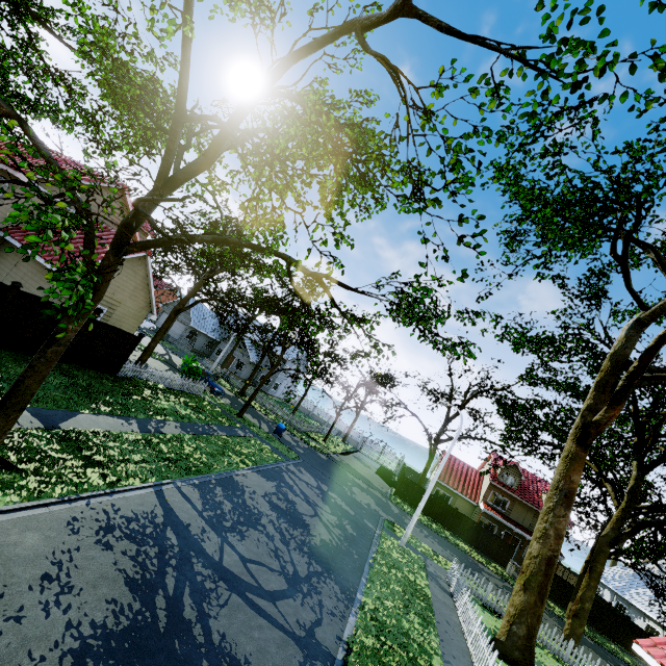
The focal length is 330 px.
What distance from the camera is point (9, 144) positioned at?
4.67m

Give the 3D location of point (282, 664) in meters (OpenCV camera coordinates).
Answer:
(-1.03, 6.77, 6.80)

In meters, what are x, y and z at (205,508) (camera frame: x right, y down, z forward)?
(-4.11, 5.66, 10.74)

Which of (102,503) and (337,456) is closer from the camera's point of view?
(102,503)

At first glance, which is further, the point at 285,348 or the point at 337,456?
the point at 337,456

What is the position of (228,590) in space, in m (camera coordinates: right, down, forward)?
(-2.47, 6.09, 7.87)

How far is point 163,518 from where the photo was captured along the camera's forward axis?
9016 mm

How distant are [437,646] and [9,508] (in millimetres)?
12498

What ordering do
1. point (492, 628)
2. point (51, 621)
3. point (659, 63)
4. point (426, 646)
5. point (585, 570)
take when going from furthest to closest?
point (585, 570)
point (492, 628)
point (426, 646)
point (51, 621)
point (659, 63)

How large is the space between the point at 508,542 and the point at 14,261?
1792 inches

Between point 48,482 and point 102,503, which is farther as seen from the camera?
point 102,503

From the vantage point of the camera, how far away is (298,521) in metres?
13.9

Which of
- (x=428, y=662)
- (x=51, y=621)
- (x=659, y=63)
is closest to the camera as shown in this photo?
(x=659, y=63)

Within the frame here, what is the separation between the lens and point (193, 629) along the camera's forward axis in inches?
251

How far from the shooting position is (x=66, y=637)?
16.4 feet

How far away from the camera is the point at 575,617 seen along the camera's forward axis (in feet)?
60.5

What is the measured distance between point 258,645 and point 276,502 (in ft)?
25.7

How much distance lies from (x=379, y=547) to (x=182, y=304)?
1745 centimetres

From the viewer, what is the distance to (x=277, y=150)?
260 inches

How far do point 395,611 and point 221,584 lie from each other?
690 centimetres

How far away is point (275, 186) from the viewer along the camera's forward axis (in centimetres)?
669

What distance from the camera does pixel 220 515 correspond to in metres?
10.8

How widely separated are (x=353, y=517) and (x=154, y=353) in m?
23.5
